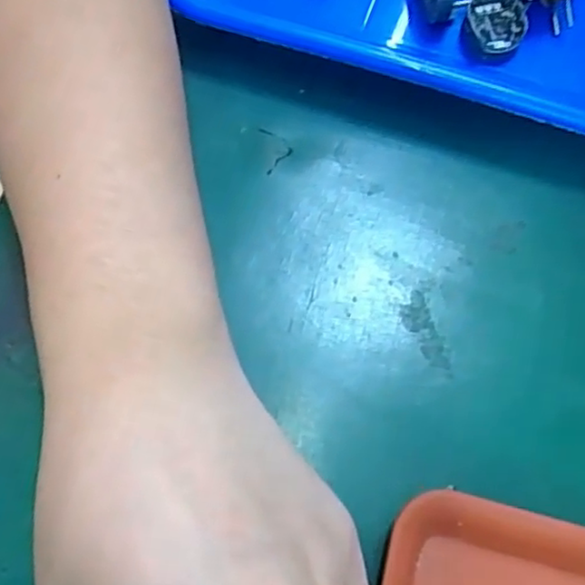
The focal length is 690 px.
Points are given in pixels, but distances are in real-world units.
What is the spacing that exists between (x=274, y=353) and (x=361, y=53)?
128mm

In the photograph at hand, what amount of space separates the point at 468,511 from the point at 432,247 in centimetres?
10.3

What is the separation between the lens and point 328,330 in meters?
0.267

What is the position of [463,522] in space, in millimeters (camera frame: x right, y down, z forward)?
(56, 75, 231)

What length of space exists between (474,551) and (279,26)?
21.2cm

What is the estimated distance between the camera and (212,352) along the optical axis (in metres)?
0.211

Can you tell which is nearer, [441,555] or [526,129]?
[441,555]

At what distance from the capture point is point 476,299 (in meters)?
0.274

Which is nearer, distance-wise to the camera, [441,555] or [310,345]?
[441,555]

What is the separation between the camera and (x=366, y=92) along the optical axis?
29.3cm

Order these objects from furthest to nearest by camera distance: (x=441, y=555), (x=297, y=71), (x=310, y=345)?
(x=297, y=71), (x=310, y=345), (x=441, y=555)

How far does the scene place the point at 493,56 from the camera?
0.999 ft

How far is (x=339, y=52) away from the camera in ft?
0.929

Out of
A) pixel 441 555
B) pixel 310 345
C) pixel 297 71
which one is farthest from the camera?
pixel 297 71

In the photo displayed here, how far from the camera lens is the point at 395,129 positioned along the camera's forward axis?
11.64 inches

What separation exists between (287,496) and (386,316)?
0.310 ft

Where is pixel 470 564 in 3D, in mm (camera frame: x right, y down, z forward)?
(60, 92, 240)

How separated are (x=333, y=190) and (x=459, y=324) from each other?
2.91 inches

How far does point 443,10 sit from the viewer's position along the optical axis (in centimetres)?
30.7

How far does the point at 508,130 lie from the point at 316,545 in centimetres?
18.5

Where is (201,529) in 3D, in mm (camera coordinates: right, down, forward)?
(-23, 59, 175)

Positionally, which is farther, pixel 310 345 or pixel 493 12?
pixel 493 12

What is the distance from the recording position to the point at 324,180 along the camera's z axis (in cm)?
28.7
